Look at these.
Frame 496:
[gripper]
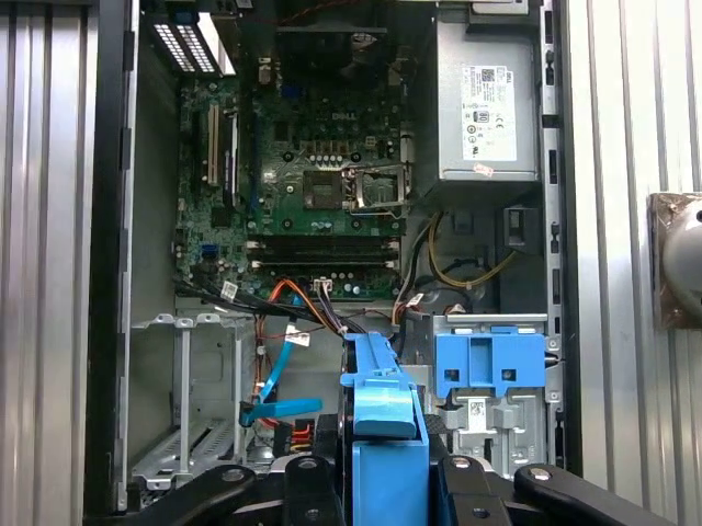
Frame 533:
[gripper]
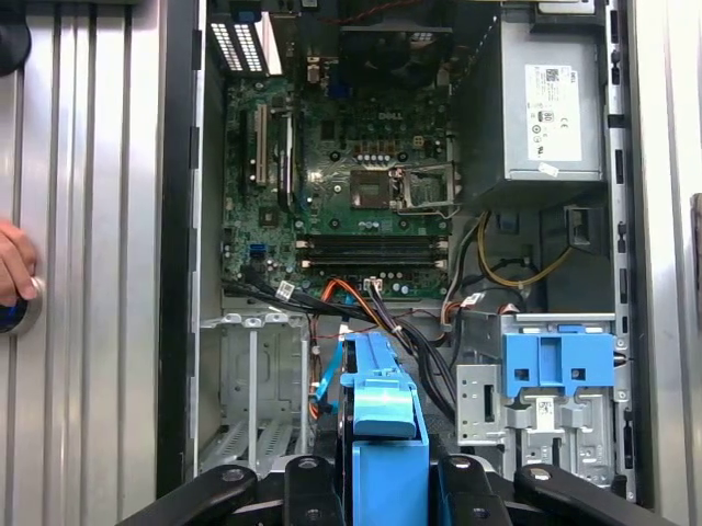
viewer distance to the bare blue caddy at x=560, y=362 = 32 cm.
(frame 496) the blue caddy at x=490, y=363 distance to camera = 32 cm.
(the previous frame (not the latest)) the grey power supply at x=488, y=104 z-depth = 34 cm.
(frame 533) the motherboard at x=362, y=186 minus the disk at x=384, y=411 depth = 35 cm.
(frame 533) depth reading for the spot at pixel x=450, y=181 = 45 cm.
